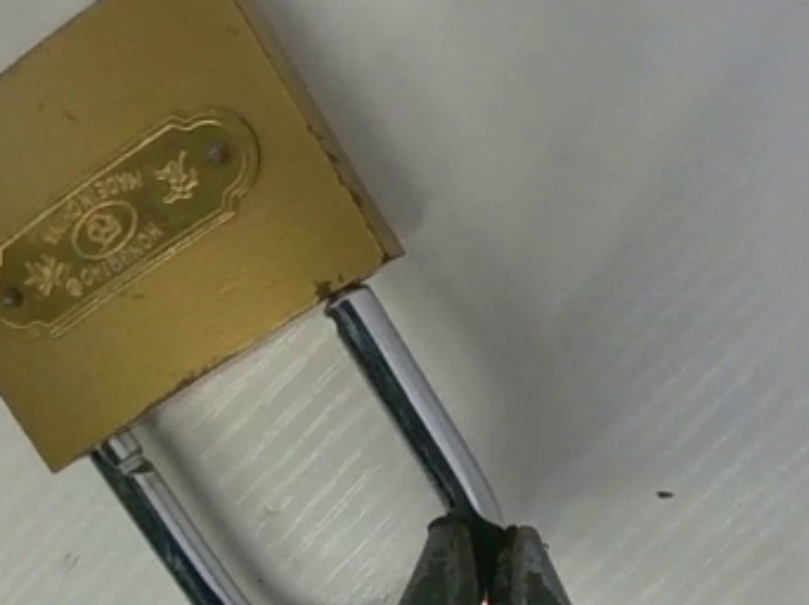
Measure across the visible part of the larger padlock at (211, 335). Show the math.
Physical size: about 6.0 cm
Opposite edges: (38, 450), (384, 222)
Size in the image = sqrt((384 - 38)^2 + (450 - 222)^2) = 414 px
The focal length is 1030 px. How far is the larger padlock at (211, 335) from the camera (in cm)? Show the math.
Distance = focal length * physical size / size in the image = 1030 * 6.0 / 414 = 14.9 cm
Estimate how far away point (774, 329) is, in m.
0.149
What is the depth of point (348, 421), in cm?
16.2
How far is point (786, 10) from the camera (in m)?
0.139
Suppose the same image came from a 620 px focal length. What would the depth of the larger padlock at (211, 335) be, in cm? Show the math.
Distance = focal length * physical size / size in the image = 620 * 6.0 / 414 = 9.0 cm
